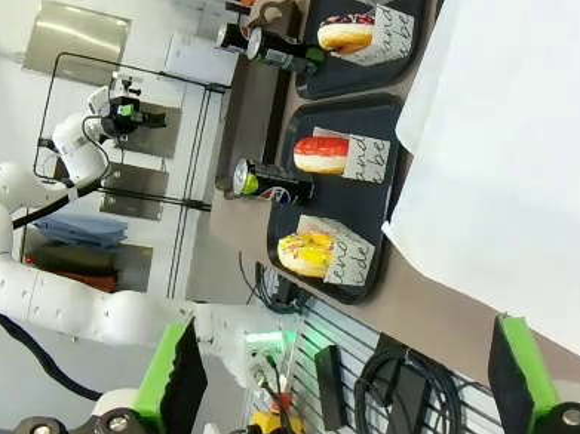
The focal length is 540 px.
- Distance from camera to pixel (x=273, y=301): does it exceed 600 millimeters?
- Yes.
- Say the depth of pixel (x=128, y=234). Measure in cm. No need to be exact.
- Approx. 361 centimeters.
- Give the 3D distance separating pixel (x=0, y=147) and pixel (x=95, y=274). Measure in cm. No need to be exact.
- Approx. 112 centimeters.
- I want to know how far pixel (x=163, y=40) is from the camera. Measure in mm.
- Approx. 3641 millimeters.
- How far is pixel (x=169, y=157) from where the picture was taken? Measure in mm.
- Approx. 3709 millimeters.
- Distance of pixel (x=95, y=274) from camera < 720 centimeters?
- Yes.
